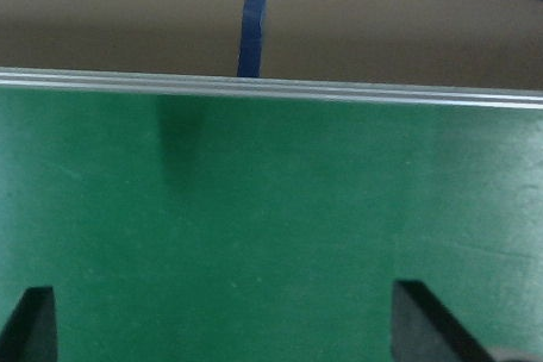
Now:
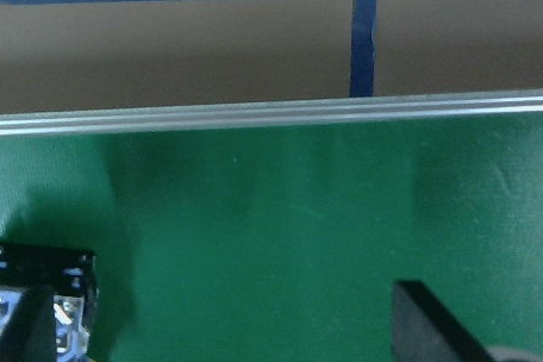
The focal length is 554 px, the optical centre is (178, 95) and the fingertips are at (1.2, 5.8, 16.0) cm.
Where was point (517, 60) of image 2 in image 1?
[395, 57]
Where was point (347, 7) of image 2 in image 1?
out of view
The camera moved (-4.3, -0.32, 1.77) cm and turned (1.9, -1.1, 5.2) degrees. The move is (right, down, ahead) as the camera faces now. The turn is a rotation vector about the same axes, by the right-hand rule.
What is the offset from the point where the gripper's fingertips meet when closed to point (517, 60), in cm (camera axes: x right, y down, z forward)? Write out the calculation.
In image 1: (395, 57)
Lens distortion: small
Without the rotation = (395, 57) rotated by (-1.9, 1.1, -5.2) degrees = (403, 55)
Disparity in x = 403 − 517 = -114 px
Pixels from centre = 403 − 178 = 225 px
Depth = (focal length × move right − pixels from centre × move ahead) ÷ disparity = (554 × (-4.3) − 225 × 1.77) ÷ (-114) = (-2382.2 − 398.25) ÷ (-114) = -2780.45 ÷ (-114) = 24.4 cm
Right of the camera = (x − centre x) × depth ÷ focal length = (517 − 178) × 24.4 ÷ 554 = 14.9 cm
Down from the camera = (y − centre y) × depth ÷ focal length = (60 − 95) × 24.4 ÷ 554 = -1.5 cm
From the fingertips = (right, down, depth) − fingertips = (14.9, -1.5, 24.4) − (1.2, 5.8, 16.0) = (13.7, -7.3, 8.4) cm
Between the fingers? no
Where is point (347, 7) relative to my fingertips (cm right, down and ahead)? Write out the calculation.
In image 1: out of view, so can't triangulate
Estimated depth ≈ 23.4 cm
Right of the camera = (x − centre x) × depth ÷ focal length = (347 − 178) × 23.4 ÷ 554 = 7.1 cm
Down from the camera = (y − centre y) × depth ÷ focal length = (7 − 95) × 23.4 ÷ 554 = -3.7 cm
From the fingertips = (right, down, depth) − fingertips = (7.1, -3.7, 23.4) − (1.2, 5.8, 16.0) = (5.9, -9.5, 7.4) cm
Between the fingers? no
